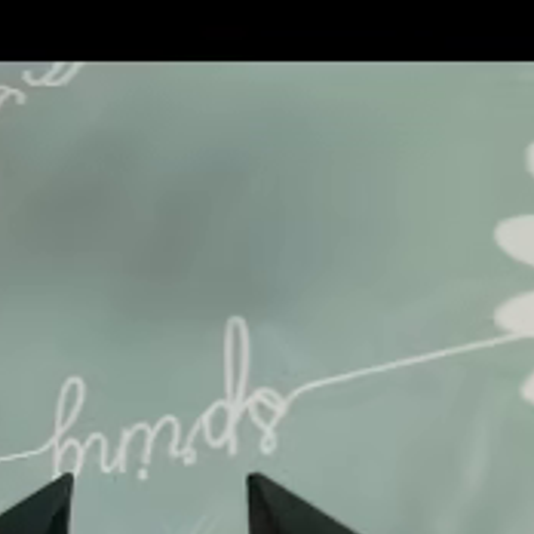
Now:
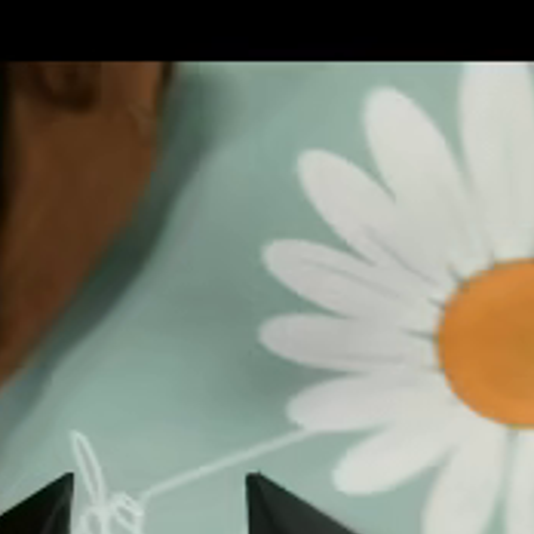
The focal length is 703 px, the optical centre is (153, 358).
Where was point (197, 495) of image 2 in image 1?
[364, 400]
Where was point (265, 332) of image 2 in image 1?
[508, 231]
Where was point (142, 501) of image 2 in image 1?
[293, 403]
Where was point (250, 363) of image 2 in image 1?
[478, 262]
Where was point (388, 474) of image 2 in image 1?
out of view
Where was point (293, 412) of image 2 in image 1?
[509, 318]
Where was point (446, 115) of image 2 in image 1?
out of view
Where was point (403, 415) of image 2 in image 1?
out of view
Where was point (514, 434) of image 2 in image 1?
out of view
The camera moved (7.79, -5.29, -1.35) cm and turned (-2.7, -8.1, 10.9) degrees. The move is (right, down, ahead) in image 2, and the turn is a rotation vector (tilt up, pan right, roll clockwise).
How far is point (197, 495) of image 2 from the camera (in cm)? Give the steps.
Same point in image 1: (364, 400)
Lens distortion: small
Without the rotation = (364, 400) rotated by (2.7, 8.1, -10.9) degrees = (479, 316)
Parallax in x = 479 - 197 = 282 px
Pixels from centre = 479 - 153 = 326 px
Depth = (focal length · move right - pixels from centre · move ahead) / parallax = (703 · 7.79 - 326 · (-1.35)) / 282 = (5476.37 - (-440.1)) / 282 = 5916.47 / 282 = 21.0 cm
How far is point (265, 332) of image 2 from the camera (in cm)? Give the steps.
Same point in image 1: (508, 231)
Lens distortion: small
Without the rotation = (508, 231) rotated by (2.7, 8.1, -10.9) degrees = (610, 103)
Parallax in x = 610 - 265 = 345 px
Pixels from centre = 610 - 153 = 457 px
Depth = (focal length · move right - pixels from centre · move ahead) / parallax = (703 · 7.79 - 457 · (-1.35)) / 345 = (5476.37 - (-616.95)) / 345 = 6093.32 / 345 = 17.7 cm
